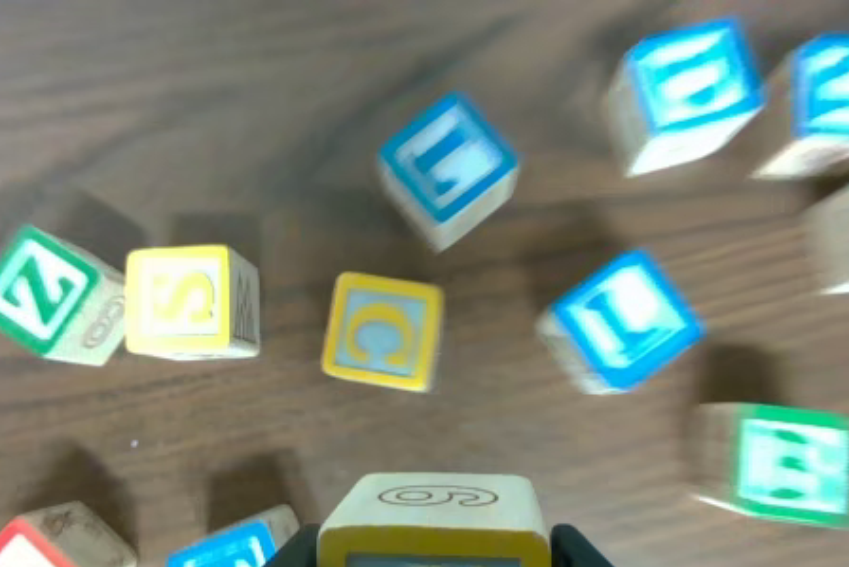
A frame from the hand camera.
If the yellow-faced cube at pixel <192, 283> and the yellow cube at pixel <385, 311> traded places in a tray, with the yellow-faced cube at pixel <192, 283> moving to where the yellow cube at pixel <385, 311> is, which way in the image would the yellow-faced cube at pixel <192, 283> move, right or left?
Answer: Right.
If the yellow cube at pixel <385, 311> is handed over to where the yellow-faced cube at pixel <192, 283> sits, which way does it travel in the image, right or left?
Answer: Left.
